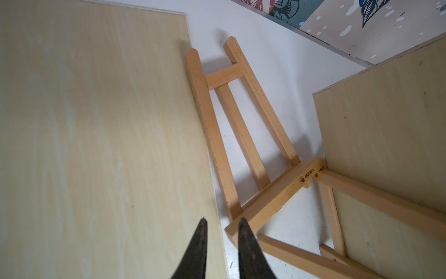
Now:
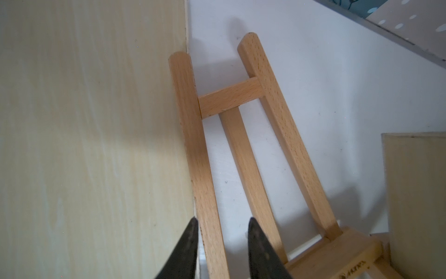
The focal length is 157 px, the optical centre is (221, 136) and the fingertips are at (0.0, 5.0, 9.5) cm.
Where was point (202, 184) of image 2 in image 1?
[213, 129]
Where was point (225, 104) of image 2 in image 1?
[221, 80]
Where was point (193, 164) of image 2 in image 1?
[206, 116]
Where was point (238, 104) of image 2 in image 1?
[228, 80]
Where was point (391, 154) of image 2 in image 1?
[318, 103]
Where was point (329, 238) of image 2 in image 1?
[294, 164]
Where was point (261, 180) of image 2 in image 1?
[247, 130]
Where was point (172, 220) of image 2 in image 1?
[194, 161]
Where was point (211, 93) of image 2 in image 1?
[212, 73]
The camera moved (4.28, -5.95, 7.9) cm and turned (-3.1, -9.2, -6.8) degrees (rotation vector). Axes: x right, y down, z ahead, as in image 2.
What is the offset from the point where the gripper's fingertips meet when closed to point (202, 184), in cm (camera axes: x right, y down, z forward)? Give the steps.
Match in image 1: (213, 129)
Lens distortion: small
Corrected for the turn = (213, 129) rotated by (3.1, 9.2, 6.8) degrees = (240, 121)
Shift in y = 121 - 184 = -63 px
Pixels from centre = 121 - 136 = -15 px
Depth = (focal length · move down - pixels from centre · move ahead) / shift = (157 · (-5.95) - (-15) · 7.9) / (-63) = (-934.15 - (-118.5)) / (-63) = -815.65 / (-63) = 12.9 cm
Right of the camera ≈ -1.6 cm
Down from the camera ≈ 3.7 cm
Offset = (right, down, depth) - fingertips = (-1.6, 3.7, 12.9) - (0.0, 5.0, 9.5) = (-1.6, -1.3, 3.4) cm
Between the fingers? no
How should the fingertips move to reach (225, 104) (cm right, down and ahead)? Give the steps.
Match in image 1: (221, 80)
Lens distortion: small, but non-square pixels can throw off triangulation
Depth ≈ 14.3 cm
Right of the camera ≈ 0.3 cm
Down from the camera ≈ -2.7 cm
Offset = (right, down, depth) - fingertips = (0.3, -2.7, 14.3) - (0.0, 5.0, 9.5) = (0.3, -7.7, 4.8) cm
Between the fingers? no
